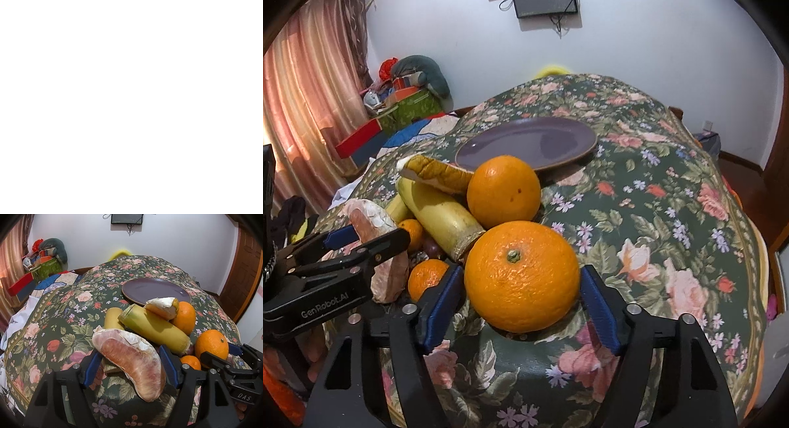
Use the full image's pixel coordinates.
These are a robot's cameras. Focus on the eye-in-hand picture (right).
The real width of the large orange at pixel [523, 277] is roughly 6 cm.
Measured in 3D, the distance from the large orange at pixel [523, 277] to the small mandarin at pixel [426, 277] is 7 cm.
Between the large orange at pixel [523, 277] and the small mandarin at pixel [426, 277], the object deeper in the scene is the small mandarin.
